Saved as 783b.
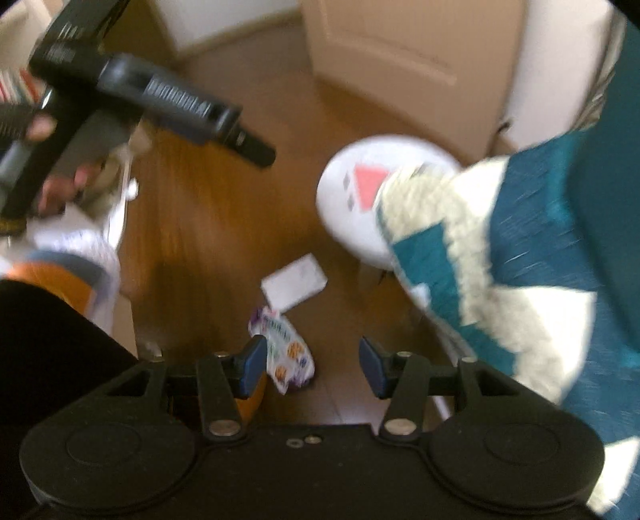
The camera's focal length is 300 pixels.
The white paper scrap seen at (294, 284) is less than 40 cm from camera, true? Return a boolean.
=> false
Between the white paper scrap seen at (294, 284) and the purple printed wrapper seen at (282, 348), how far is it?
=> My estimate is 14.0 cm.
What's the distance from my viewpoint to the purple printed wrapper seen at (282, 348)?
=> I'd say 54.5 cm.
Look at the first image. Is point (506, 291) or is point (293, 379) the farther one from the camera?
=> Point (293, 379) is deeper.
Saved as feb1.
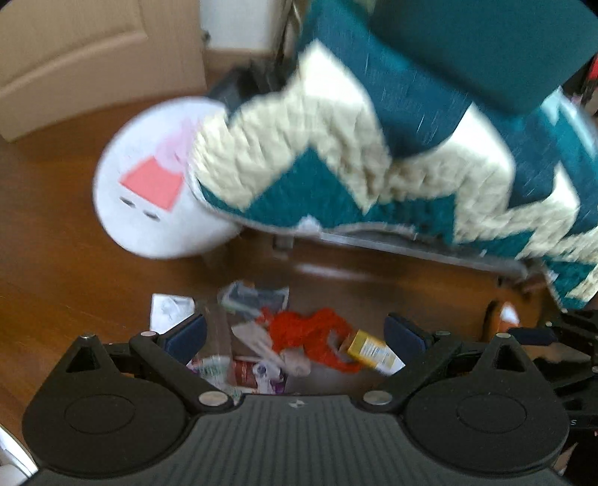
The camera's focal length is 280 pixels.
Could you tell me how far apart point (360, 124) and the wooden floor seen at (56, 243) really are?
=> roughly 65.6 cm
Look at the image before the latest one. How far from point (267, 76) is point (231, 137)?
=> I'd say 103.0 cm.
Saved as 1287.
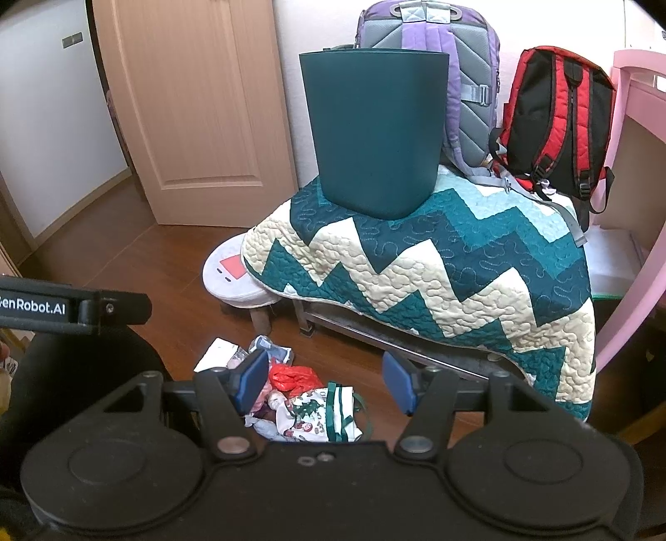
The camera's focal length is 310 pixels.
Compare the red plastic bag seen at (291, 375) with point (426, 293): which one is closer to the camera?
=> Point (426, 293) is closer to the camera.
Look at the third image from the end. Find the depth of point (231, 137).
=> About 18.5 cm from the camera.
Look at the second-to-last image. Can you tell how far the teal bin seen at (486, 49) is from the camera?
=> 14.9 cm from the camera.
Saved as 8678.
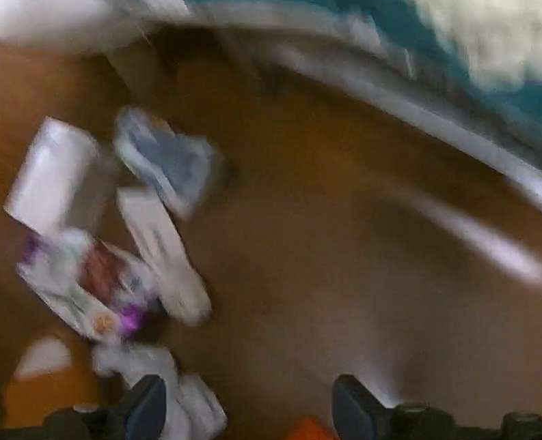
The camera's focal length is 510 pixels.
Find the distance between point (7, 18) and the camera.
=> Maybe 40.7 cm.
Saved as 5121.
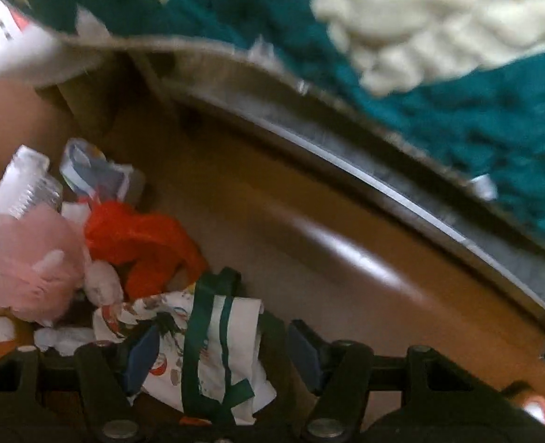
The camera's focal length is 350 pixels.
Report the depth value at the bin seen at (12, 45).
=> Roughly 26.8 cm from the viewpoint.
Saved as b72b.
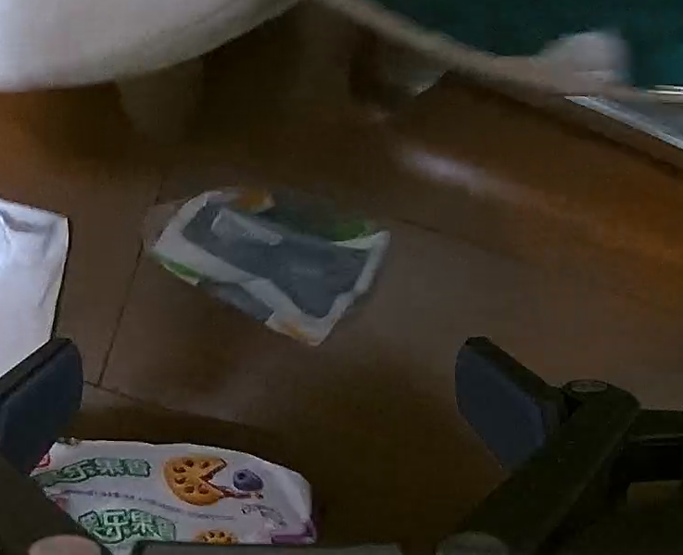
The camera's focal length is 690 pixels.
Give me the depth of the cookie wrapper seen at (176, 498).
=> I'd say 35.0 cm.
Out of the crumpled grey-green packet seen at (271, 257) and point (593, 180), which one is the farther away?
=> It's point (593, 180).
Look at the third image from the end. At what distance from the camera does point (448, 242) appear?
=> About 43.2 cm from the camera.
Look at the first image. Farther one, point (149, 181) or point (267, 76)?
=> Point (267, 76) is the farther one.
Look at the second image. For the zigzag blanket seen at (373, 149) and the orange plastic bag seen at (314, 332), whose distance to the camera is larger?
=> The orange plastic bag is farther.
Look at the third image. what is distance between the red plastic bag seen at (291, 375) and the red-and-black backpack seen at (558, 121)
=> They're about 83.9 cm apart.
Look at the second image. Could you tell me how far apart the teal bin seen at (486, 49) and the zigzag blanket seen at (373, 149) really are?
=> The distance is about 14.6 cm.
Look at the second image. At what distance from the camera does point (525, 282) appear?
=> Its depth is about 56.0 cm.
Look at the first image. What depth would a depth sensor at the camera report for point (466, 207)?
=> Maybe 23.6 cm.
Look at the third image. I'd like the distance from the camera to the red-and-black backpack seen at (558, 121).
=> Approximately 46.8 cm.
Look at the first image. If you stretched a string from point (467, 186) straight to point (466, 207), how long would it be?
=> Roughly 1.9 cm in a straight line.
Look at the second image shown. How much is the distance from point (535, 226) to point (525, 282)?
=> 45.4 cm or so.
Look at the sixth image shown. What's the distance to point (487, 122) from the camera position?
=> That's 39.8 cm.
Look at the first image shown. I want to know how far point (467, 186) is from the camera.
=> The depth is 22.8 cm.
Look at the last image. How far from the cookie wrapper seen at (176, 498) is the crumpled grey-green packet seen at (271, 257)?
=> approx 13.9 cm
